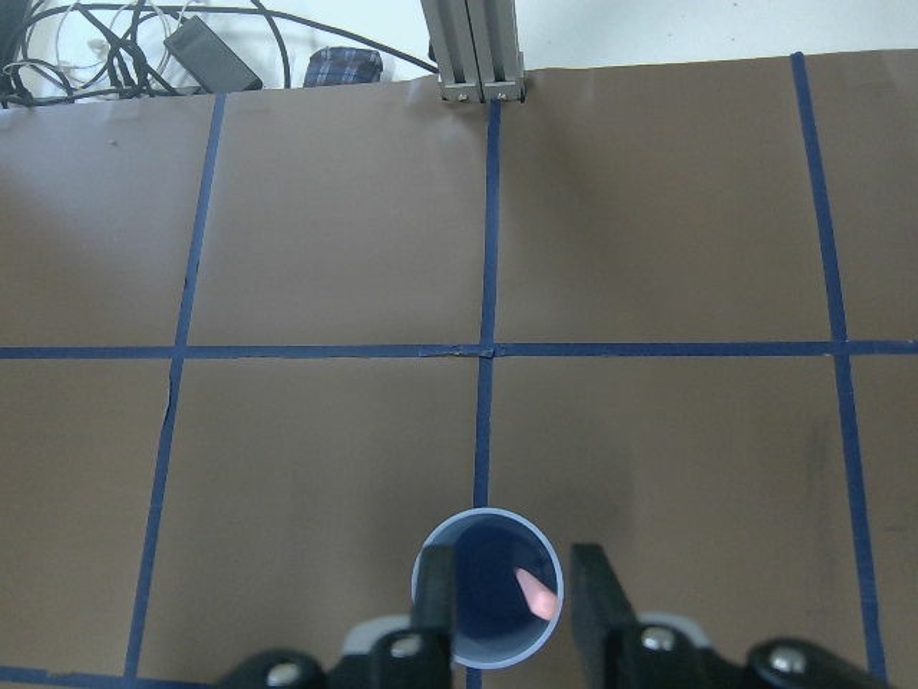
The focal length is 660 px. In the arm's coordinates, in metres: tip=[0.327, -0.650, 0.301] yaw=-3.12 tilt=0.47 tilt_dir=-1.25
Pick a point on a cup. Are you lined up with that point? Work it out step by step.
Cup: at (479, 610)
Going straight down, the gripper lands at: (547, 586)
Offset right in the image ~ -0.046 m
Offset up in the image ~ -0.015 m
Image right, in the arm's axes = (cos(yaw), sin(yaw)) = (cos(-3.12), sin(-3.12)) = (-1.000, -0.022)
Image up, in the arm's axes = (-sin(yaw), cos(yaw)) = (0.022, -1.000)
Move = offset right * image right + offset up * image up = -0.046 * (-1.000, -0.022) + (-0.015) * (0.022, -1.000) = (0.046, 0.016) m
Target = tip + move = (0.327, -0.650) + (0.046, 0.016) = (0.373, -0.634) m
Distance to move = sqrt(0.046**2 + 0.016**2) = 0.049 m
Lined up (within 0.02 m)? 0.049 >= 0.02, so no
